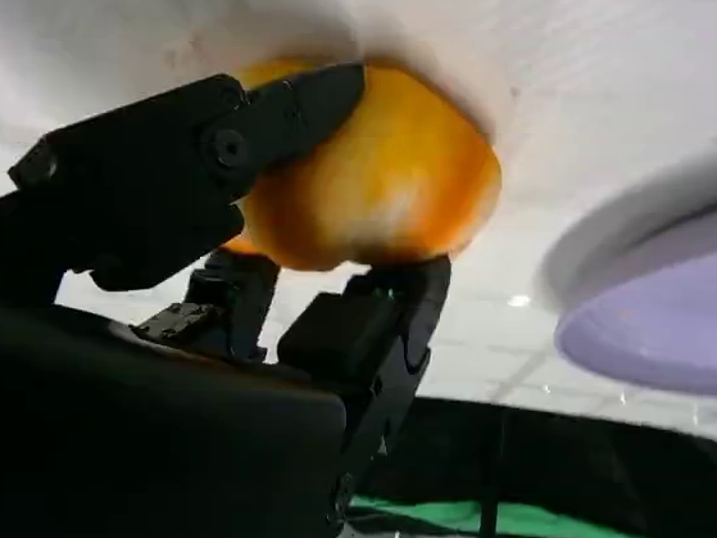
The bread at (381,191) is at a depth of 0.115 m.
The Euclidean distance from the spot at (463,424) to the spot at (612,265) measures 0.727 m.
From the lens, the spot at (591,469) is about 0.822 m away.
